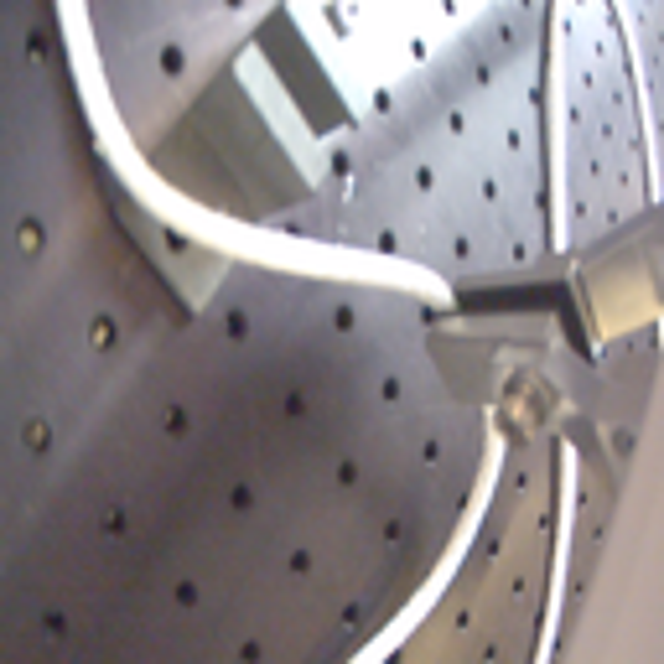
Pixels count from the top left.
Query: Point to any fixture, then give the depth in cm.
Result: <272, 132>, 11.3cm
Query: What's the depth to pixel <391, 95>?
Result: 16.8cm
